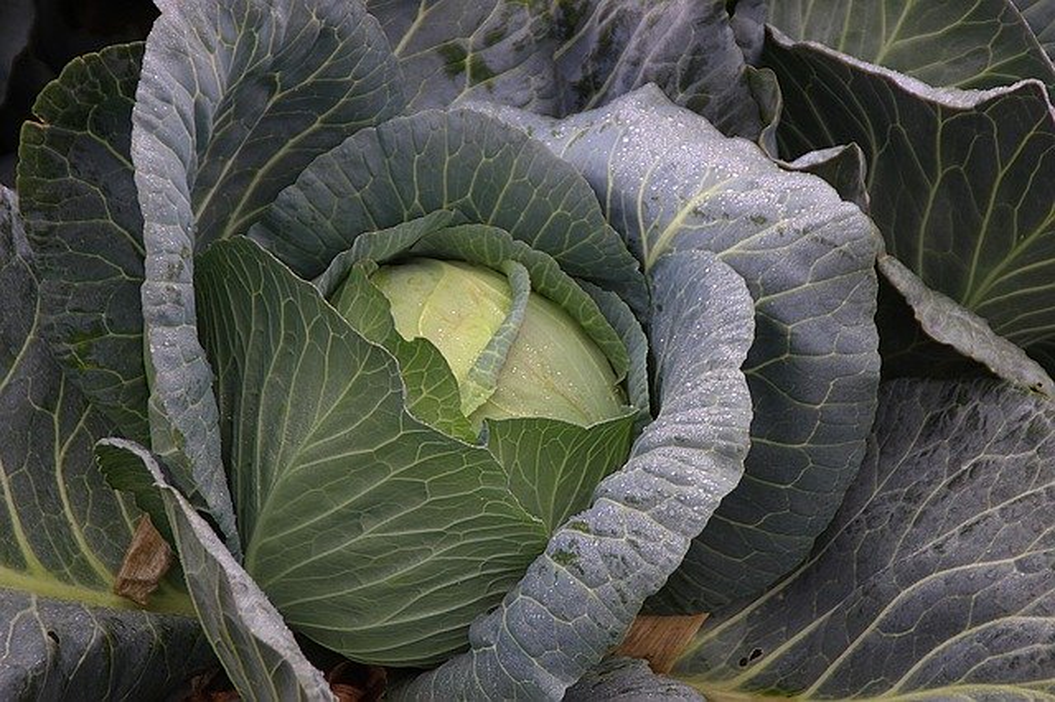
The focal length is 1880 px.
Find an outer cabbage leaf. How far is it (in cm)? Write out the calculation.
Position in the image: (790, 315)
Opposite edges: (651, 88), (805, 552)
Span in the image = sqrt((805 - 651)^2 + (552 - 88)^2) = 489 px
True span: about 24.7 cm
Depth = focal length * true span / span in the image = 1880 * 24.7 / 489 = 95.0 cm
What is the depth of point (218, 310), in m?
0.910
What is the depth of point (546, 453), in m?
0.884
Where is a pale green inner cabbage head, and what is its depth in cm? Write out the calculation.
Position in the image: (533, 355)
Opposite edges: (378, 269), (622, 411)
Span in the image = sqrt((622 - 378)^2 + (411 - 269)^2) = 282 px
True span: about 14.1 cm
Depth = focal length * true span / span in the image = 1880 * 14.1 / 282 = 94.0 cm
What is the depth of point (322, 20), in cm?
95.1
